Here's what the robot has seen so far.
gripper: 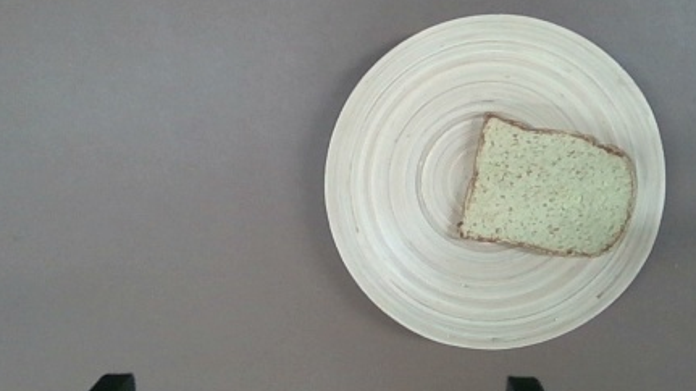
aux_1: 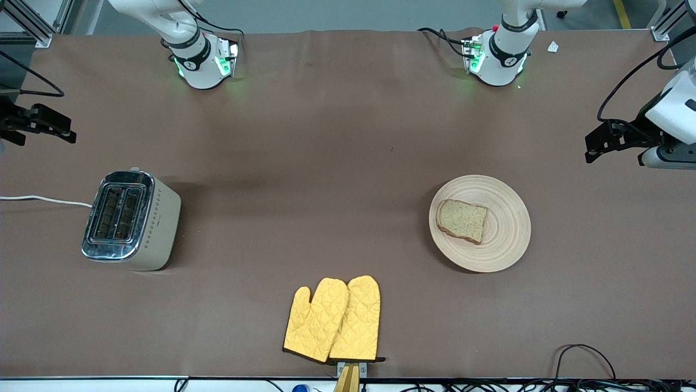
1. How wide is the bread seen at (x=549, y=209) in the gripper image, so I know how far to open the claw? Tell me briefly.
About 14.0 centimetres.
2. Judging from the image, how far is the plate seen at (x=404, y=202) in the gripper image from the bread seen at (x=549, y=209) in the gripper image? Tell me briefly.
Roughly 13.1 centimetres.
